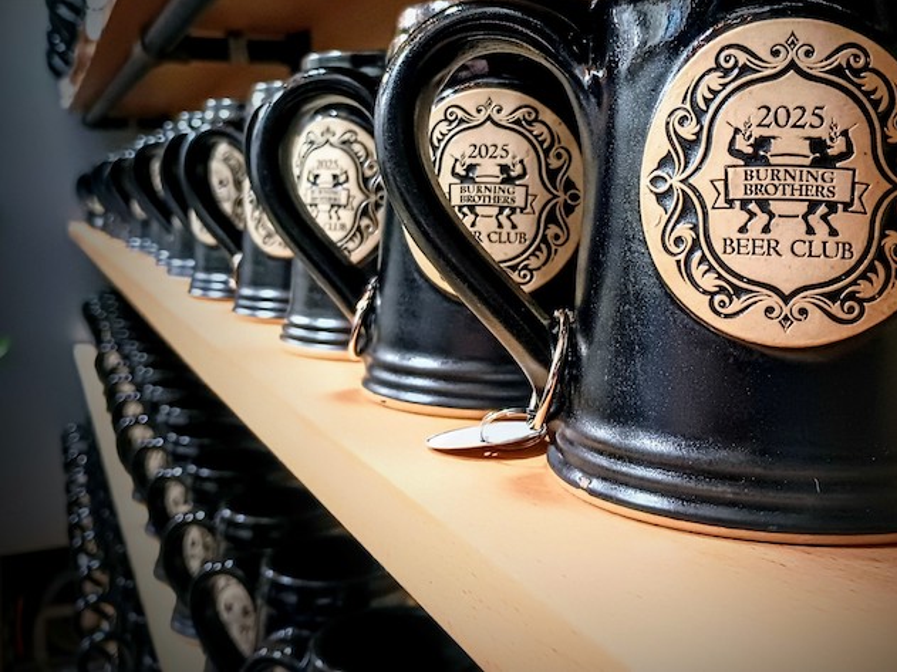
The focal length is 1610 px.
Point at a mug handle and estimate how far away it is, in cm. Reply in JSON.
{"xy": [418, 165], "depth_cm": 41.5}
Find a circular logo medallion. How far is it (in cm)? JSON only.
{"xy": [791, 183], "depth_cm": 35.4}
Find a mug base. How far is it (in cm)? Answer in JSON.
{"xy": [792, 537], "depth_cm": 35.4}
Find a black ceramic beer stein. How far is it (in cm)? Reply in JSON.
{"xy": [755, 218], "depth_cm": 35.7}
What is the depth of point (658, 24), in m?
0.374
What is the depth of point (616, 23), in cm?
38.6
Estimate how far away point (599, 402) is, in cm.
38.7
